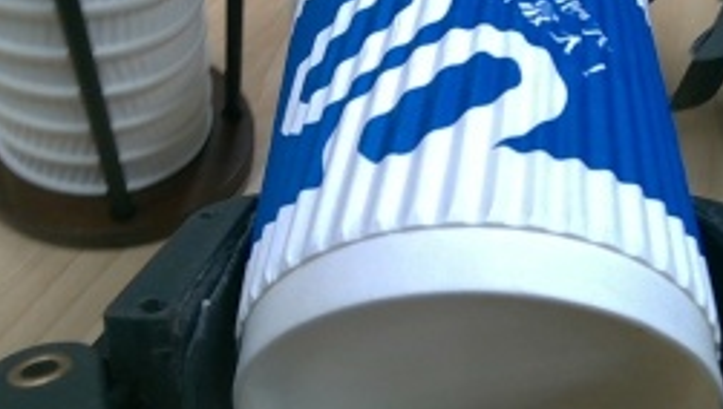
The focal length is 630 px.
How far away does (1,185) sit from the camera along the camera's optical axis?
8.97 inches

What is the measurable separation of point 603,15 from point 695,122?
0.299 m

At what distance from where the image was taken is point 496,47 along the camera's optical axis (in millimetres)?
68

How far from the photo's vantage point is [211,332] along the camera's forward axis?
0.073 metres

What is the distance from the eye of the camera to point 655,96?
0.074 m

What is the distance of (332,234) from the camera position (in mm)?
61

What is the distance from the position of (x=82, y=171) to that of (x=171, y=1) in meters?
0.070

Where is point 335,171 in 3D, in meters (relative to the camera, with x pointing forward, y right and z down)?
(0.065, -0.003, -0.003)

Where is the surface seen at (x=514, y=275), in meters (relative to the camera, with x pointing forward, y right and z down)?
(0.052, 0.013, 0.006)

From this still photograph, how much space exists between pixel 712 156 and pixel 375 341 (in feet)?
1.033

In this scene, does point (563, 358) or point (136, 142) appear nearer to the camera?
point (563, 358)

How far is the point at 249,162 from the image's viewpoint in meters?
0.259

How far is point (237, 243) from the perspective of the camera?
8.4 cm

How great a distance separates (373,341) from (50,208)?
197 millimetres

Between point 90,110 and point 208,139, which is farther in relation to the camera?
point 208,139

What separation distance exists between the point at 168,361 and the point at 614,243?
46mm

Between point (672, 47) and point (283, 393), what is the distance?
38.7 centimetres

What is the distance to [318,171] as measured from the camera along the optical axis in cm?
6.8

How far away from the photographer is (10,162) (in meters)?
0.229

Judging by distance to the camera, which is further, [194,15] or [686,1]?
[686,1]

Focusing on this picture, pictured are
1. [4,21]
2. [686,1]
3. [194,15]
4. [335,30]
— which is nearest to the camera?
[335,30]

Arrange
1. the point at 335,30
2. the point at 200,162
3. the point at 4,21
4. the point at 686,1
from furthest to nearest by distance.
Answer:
the point at 686,1, the point at 200,162, the point at 4,21, the point at 335,30

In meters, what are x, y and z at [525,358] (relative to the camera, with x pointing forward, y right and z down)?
(0.060, 0.016, 0.015)
